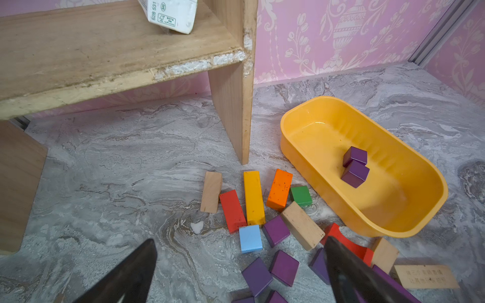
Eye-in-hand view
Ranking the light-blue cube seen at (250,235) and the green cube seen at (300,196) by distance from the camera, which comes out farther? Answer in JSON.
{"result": "green cube"}
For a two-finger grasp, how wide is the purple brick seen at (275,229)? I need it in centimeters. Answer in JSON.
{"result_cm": 3.3}
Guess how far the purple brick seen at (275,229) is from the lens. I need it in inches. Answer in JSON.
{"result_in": 9.8}
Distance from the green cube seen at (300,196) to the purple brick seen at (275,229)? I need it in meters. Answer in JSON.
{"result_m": 0.075}
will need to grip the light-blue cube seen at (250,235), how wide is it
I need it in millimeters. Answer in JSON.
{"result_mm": 30}
